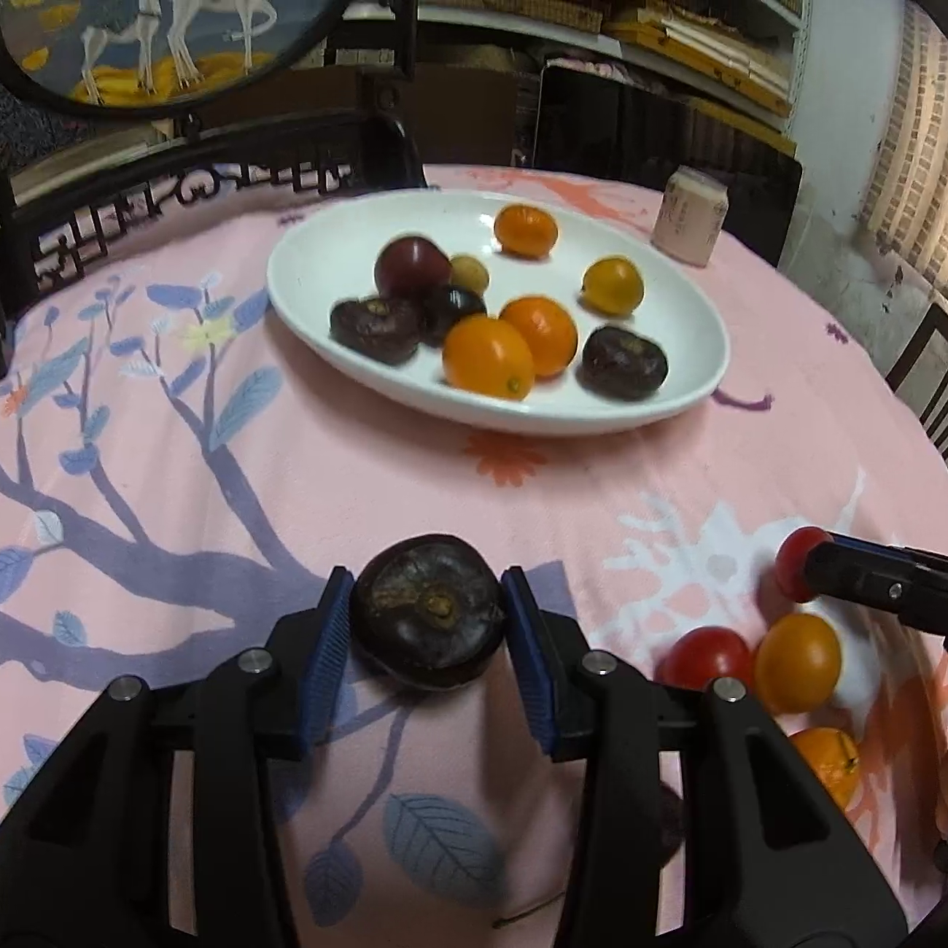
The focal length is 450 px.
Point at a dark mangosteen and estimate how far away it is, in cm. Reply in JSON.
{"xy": [429, 620], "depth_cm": 10.4}
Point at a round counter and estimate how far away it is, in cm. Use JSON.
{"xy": [207, 467], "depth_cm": 16.0}
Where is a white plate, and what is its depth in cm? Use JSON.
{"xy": [656, 406], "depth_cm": 14.8}
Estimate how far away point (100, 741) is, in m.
0.049
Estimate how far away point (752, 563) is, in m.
0.148
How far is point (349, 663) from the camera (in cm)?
12.0
